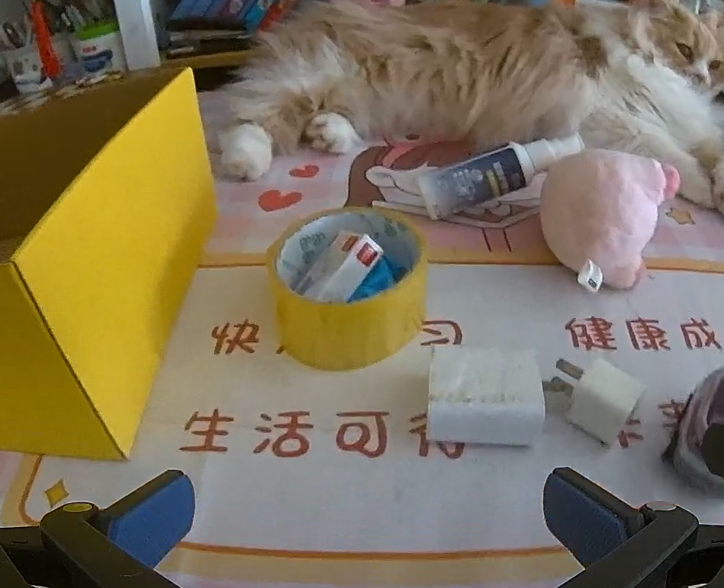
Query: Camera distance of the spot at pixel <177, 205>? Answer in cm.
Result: 30.1 centimetres.
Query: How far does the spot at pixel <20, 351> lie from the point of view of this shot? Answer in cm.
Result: 17.8 centimetres.
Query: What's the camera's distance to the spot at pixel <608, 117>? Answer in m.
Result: 0.428 metres.
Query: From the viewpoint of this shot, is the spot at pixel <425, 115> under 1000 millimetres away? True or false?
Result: True.
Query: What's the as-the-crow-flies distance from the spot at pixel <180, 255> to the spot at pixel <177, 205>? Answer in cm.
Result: 3.0 centimetres.
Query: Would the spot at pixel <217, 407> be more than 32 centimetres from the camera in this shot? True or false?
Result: False.
